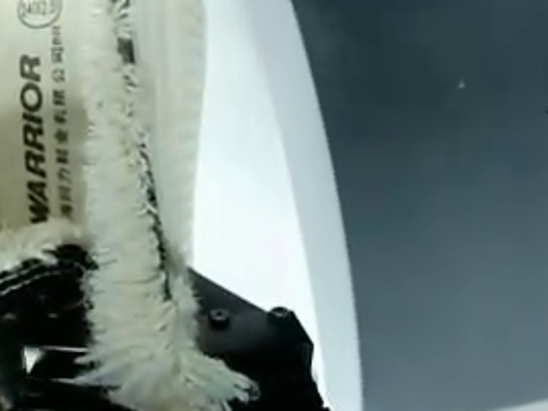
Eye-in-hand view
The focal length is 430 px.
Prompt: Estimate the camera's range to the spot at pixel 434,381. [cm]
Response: The camera is 33.3 centimetres from the spot at pixel 434,381.

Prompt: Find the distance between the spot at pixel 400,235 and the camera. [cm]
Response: I'd estimate 31.0 centimetres.

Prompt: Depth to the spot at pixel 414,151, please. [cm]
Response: 29.3 centimetres, roughly.

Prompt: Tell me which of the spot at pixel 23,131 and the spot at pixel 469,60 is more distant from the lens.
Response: The spot at pixel 469,60 is further away.

